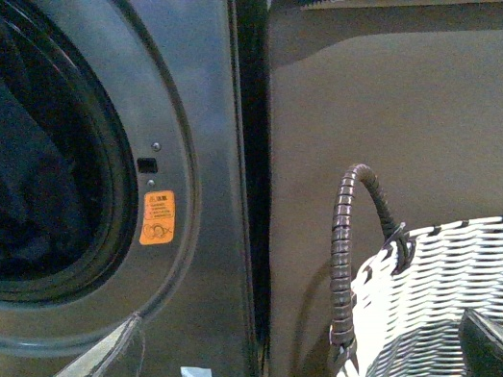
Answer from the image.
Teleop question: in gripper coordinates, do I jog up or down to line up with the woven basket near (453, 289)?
down

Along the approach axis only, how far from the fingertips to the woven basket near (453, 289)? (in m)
0.219 m

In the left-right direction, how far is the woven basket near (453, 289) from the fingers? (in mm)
178 mm to the right

